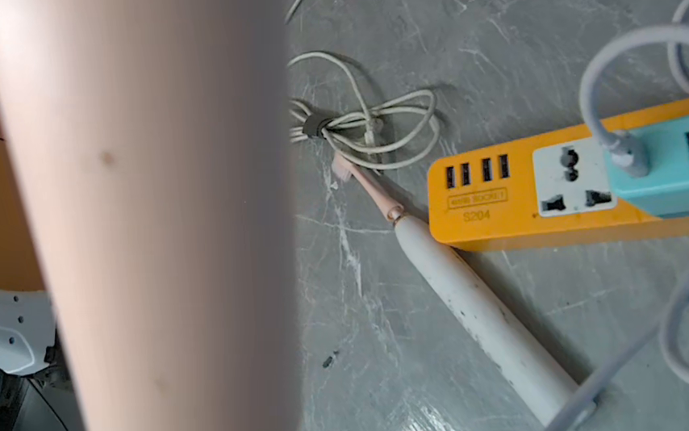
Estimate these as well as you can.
> i need the depth for the point at (639,20)
Tell me briefly.
The point at (639,20) sits about 33.6 centimetres away.
> i need the depth for the point at (564,21)
Tell me briefly.
The point at (564,21) sits about 36.1 centimetres away.
> i need the depth for the point at (452,128)
Tell me briefly.
The point at (452,128) sits about 39.7 centimetres away.
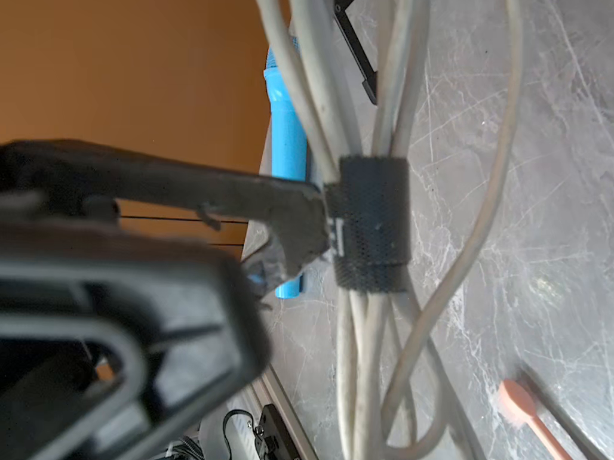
> i need the depth for the point at (1,5)
Tell me briefly.
The point at (1,5) sits about 41.9 centimetres away.
> i need the depth for the point at (506,197)
Tell me briefly.
The point at (506,197) sits about 22.1 centimetres away.
> i need the depth for the point at (232,173)
Tell me briefly.
The point at (232,173) sits about 10.2 centimetres away.
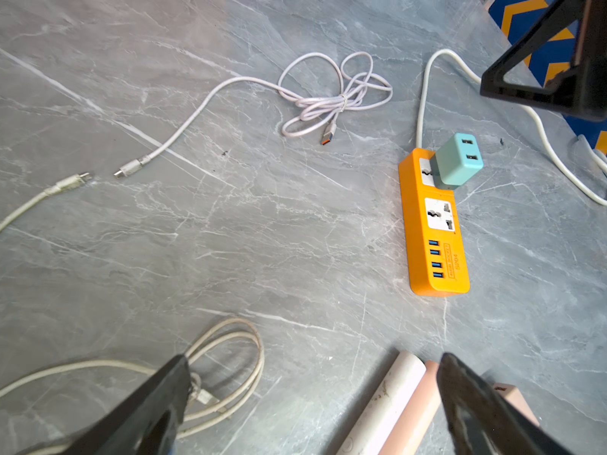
> i need the depth for the point at (85,307)
Tell me briefly.
The point at (85,307) sits about 20.7 centimetres away.
> i need the depth for the point at (430,396)
Tell me briefly.
The point at (430,396) sits about 21.7 centimetres away.
> i need the depth for the point at (450,46)
Tell me briefly.
The point at (450,46) sits about 44.3 centimetres away.
